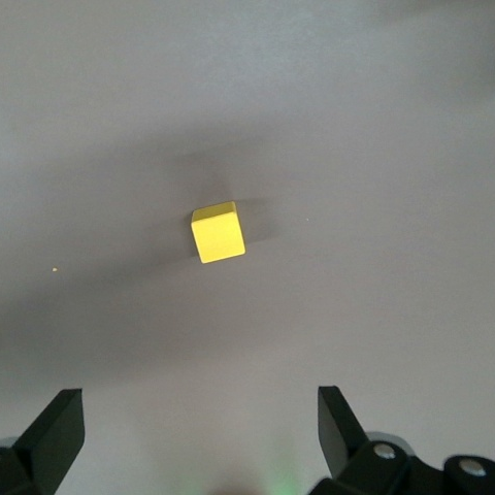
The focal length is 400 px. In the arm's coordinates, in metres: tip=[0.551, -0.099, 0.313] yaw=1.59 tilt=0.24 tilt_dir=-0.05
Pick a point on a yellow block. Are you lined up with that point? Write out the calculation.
Yellow block: pixel (217, 227)
Where the gripper would land: (218, 215)
Error right in the image ≈ -0.001 m
Error up in the image ≈ -0.012 m
Image right, in the arm's axes = (cos(yaw), sin(yaw)) = (cos(1.59), sin(1.59)) = (-0.019, 1.000)
Image up, in the arm's axes = (-sin(yaw), cos(yaw)) = (-1.000, -0.019)
Move = error right · image right + error up · image up = -0.001 · (-0.019, 1.000) + (-0.012) · (-1.000, -0.019) = (0.012, -0.001) m
New position = tip + move = (0.551, -0.099) + (0.012, -0.001) = (0.563, -0.100) m
Length of the move = √(0.012² + (-0.001)²) = 0.012 m
Lined up (within 0.02 m)? 0.012 < 0.02, so yes
